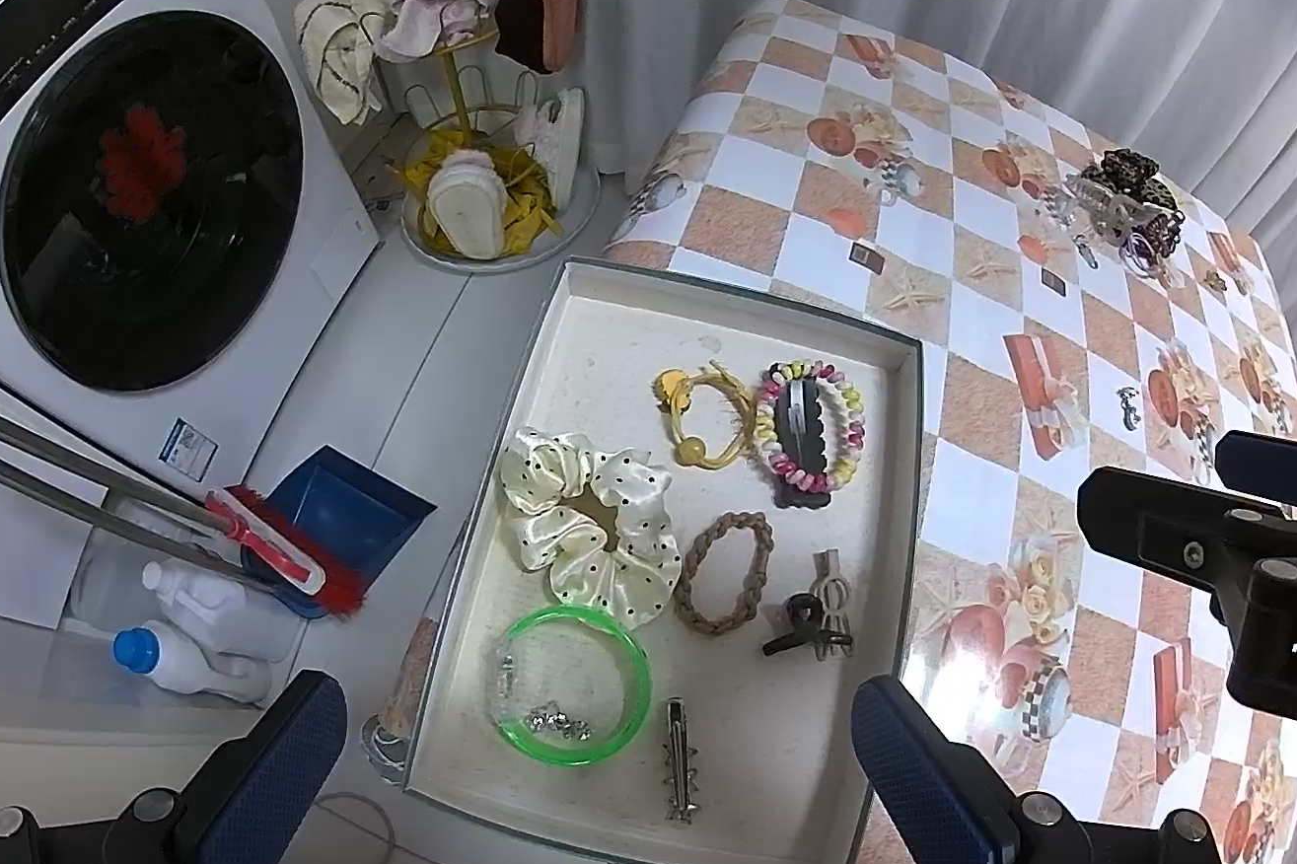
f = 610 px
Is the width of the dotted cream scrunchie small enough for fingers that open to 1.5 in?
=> No.
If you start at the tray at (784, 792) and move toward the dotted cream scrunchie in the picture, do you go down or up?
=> up
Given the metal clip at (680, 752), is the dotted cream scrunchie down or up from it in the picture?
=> up
